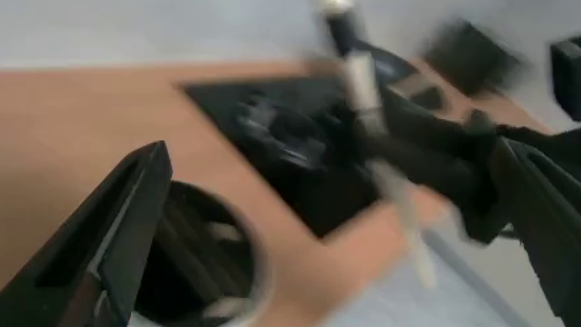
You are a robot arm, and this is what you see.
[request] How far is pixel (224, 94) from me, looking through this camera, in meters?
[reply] 0.898 m
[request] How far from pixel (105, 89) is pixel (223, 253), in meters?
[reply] 0.526 m
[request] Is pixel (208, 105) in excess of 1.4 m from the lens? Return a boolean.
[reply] false
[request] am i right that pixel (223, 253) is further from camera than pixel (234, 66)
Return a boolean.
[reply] false
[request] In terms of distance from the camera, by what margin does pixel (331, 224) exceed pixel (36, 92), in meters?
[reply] 0.131 m
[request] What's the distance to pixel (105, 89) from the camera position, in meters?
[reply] 0.739 m
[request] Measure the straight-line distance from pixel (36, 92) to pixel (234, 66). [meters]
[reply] 0.417 m
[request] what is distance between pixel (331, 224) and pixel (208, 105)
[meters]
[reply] 0.338 m
